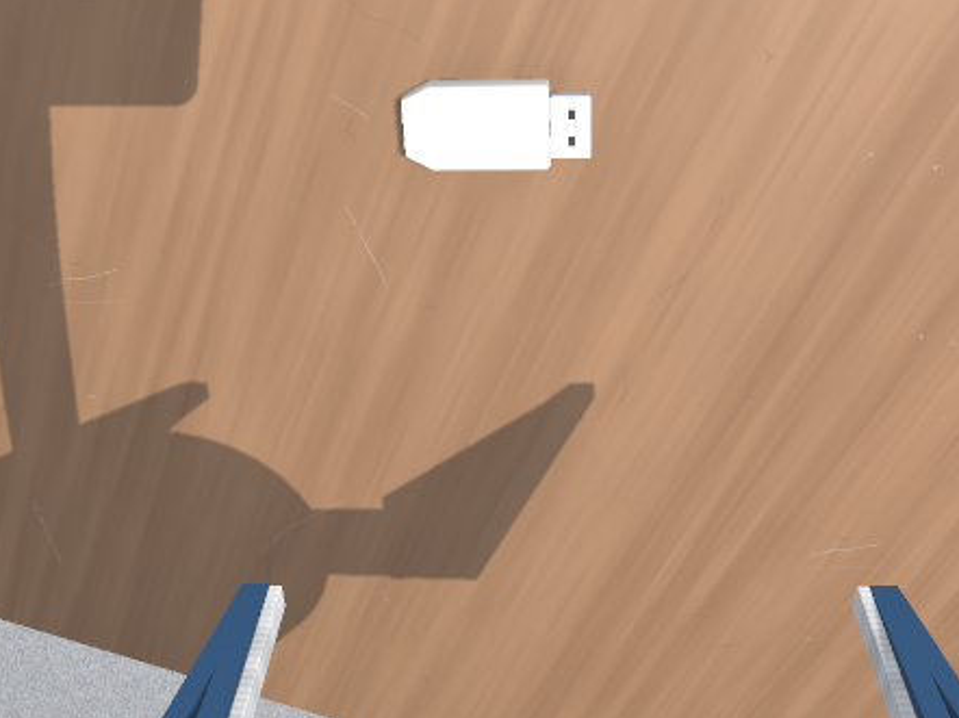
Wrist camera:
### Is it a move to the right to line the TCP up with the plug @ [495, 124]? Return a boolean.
false

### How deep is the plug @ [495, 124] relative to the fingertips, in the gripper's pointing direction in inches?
4 inches

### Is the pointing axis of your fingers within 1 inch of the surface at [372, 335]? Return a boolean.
false

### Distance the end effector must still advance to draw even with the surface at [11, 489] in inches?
5 inches

